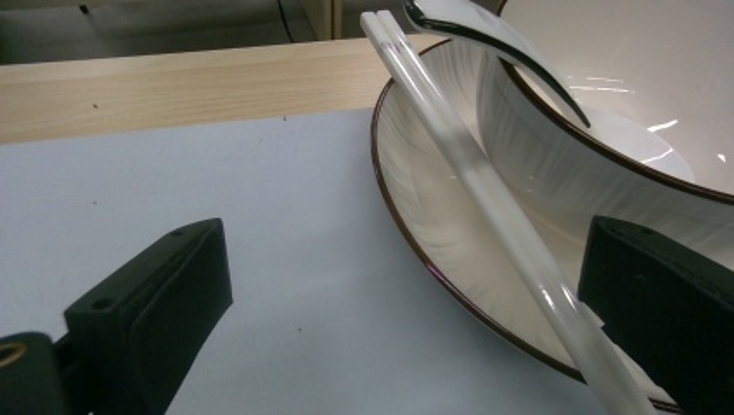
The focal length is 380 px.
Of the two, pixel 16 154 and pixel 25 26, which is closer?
pixel 16 154

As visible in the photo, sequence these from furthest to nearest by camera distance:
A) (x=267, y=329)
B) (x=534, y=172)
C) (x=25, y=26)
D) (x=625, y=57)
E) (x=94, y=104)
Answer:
(x=25, y=26), (x=94, y=104), (x=625, y=57), (x=267, y=329), (x=534, y=172)

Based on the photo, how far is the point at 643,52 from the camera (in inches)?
5.79

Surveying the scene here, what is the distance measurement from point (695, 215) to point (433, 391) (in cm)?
8.6

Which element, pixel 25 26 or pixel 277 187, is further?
pixel 25 26

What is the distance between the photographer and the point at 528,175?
0.354 ft

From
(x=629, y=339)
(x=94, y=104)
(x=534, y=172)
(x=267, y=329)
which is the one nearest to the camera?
(x=629, y=339)

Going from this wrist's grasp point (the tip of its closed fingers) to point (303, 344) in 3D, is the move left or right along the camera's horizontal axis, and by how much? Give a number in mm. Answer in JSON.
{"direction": "left", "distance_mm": 31}

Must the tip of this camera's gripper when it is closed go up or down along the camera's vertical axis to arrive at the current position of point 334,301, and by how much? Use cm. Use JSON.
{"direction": "down", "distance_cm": 2.6}

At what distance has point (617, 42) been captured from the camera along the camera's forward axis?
0.148 meters

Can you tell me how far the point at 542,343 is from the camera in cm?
10.4

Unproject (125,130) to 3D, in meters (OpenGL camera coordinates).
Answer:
(-0.135, 0.043, -0.208)

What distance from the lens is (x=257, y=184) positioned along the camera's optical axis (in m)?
0.162

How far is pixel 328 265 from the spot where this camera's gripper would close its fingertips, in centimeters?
4.1

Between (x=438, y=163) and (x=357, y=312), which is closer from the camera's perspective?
(x=357, y=312)

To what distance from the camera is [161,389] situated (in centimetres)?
6.5

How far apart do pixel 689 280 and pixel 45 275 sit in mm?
182

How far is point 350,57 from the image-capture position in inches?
10.36

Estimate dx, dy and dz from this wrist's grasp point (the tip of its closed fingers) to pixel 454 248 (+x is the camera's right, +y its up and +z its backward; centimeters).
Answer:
(2.3, -0.8, -2.7)

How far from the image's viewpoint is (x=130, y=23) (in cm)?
139.4

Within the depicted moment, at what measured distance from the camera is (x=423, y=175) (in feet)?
0.522

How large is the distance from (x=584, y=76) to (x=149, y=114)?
0.735 feet

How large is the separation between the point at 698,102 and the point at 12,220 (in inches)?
10.54

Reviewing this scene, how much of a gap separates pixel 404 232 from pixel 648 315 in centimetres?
6.3

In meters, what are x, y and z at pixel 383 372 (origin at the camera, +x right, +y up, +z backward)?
(0.005, -0.054, -0.122)

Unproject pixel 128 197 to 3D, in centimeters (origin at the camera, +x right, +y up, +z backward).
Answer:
(-9.8, 0.4, -15.3)

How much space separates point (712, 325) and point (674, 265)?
0.42 inches
